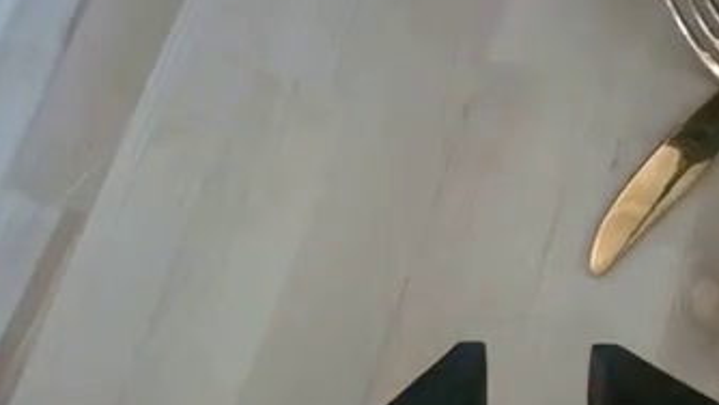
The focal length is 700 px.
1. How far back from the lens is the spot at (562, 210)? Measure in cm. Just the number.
25.7
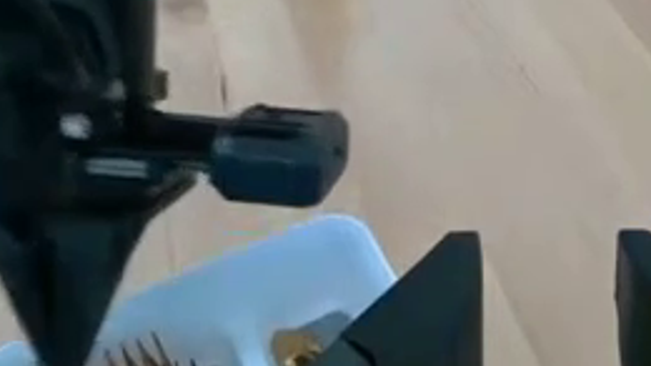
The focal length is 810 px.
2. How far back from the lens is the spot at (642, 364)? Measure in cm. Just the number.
9.0
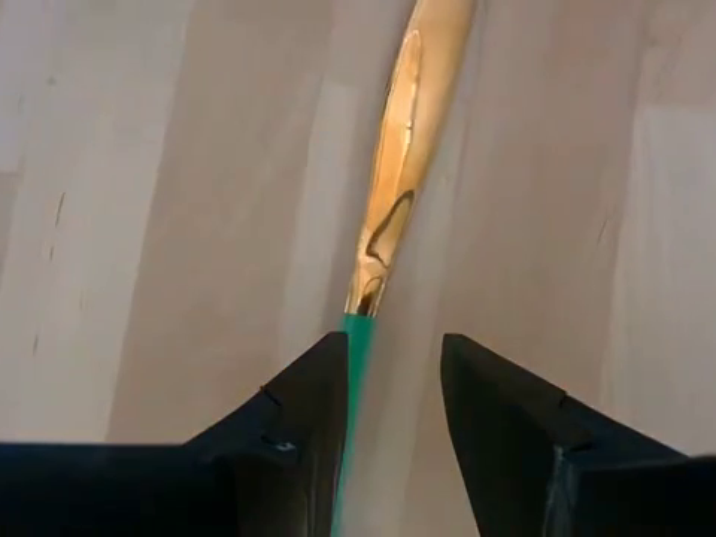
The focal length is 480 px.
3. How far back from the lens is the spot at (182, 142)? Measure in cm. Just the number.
14.6
